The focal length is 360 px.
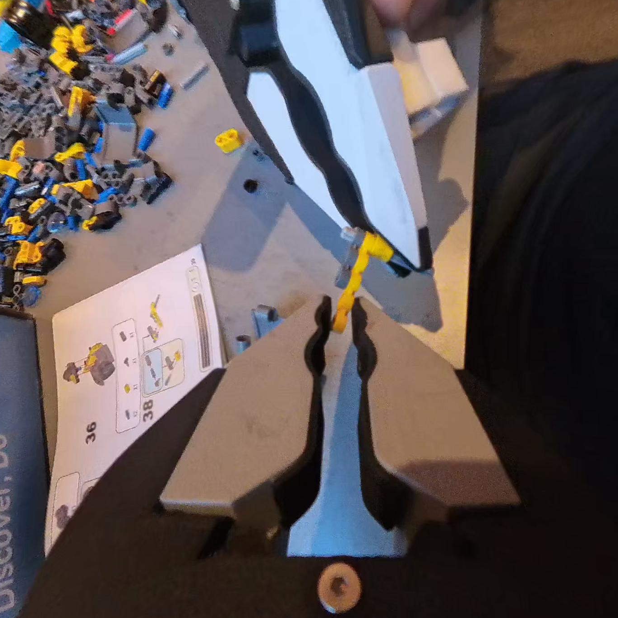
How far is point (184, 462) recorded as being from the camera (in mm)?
72

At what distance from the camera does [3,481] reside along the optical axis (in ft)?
0.716

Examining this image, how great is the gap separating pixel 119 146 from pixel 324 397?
0.237 m

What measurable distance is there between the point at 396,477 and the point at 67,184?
1.067 feet

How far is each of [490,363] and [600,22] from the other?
1148 millimetres

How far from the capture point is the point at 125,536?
0.196 feet

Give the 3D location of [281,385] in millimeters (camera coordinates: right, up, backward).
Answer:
(-6, -20, -90)

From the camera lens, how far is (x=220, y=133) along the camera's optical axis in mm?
259

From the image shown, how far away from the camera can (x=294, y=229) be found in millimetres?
219

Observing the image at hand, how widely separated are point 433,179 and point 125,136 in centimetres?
22.5

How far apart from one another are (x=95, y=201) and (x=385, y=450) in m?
0.286

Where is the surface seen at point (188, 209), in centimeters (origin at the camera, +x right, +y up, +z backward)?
(-7.7, 6.3, -25.3)

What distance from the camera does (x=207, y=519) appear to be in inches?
2.41

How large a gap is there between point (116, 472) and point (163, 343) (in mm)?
170

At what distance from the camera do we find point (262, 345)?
0.345ft

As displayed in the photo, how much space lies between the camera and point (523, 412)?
15.0cm

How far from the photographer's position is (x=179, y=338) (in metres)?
0.229

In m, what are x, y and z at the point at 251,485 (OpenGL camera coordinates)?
(-0.010, -0.033, -0.066)
